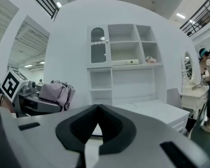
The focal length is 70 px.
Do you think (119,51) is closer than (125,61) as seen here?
No

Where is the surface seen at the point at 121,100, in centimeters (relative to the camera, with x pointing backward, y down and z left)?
(-97.0, 24.9, -24.7)

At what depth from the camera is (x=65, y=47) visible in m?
1.001

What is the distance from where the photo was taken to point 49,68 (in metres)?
1.058

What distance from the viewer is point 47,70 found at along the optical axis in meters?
1.064

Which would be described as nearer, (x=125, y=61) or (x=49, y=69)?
(x=125, y=61)

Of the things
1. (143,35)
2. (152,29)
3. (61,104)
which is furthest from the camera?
(143,35)

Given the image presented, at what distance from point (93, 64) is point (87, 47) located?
25.6cm

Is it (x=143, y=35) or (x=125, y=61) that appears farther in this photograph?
(x=143, y=35)

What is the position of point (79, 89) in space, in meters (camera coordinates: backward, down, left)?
(-1.011, 0.102, 0.405)

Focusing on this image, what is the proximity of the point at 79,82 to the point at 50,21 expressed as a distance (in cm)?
195.5

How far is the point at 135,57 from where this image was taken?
0.856 meters

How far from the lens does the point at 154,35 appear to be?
0.672 metres

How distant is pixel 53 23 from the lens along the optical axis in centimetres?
102.6

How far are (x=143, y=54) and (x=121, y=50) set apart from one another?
35.0 cm

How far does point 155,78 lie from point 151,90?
0.608 ft

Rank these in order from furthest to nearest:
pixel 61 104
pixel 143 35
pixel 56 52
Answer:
pixel 56 52 → pixel 143 35 → pixel 61 104

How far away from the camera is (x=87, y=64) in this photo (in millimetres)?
725

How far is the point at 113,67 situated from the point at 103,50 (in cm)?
23.7

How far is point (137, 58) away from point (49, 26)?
2223 mm

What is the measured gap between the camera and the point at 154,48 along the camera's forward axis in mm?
737

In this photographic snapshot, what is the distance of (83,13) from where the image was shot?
934 millimetres

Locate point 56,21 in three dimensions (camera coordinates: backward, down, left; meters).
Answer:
(-1.018, -1.690, 1.309)
